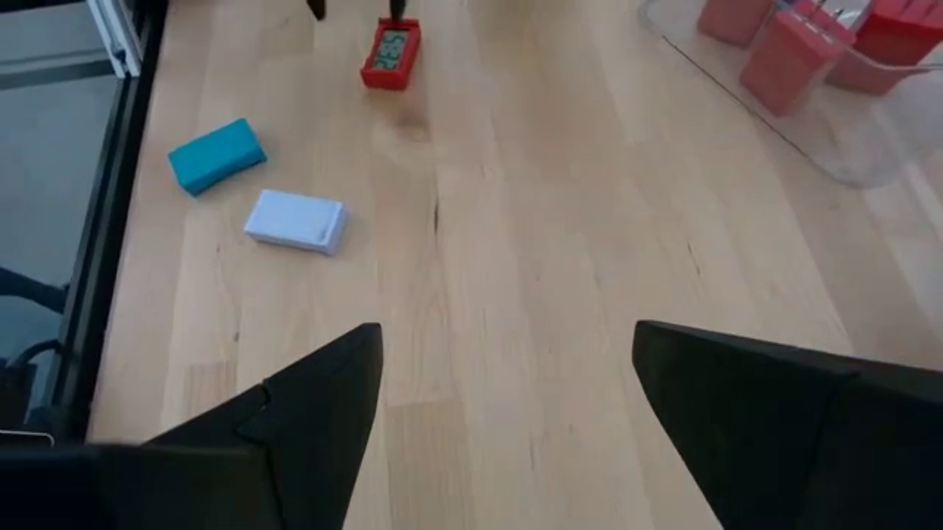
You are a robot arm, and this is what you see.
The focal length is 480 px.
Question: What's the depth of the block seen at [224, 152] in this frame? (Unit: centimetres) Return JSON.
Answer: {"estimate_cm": 35.1}

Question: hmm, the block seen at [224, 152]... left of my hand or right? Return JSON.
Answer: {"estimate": "left"}

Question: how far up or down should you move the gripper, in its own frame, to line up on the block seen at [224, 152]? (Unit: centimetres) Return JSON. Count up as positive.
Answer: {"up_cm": 1.0}

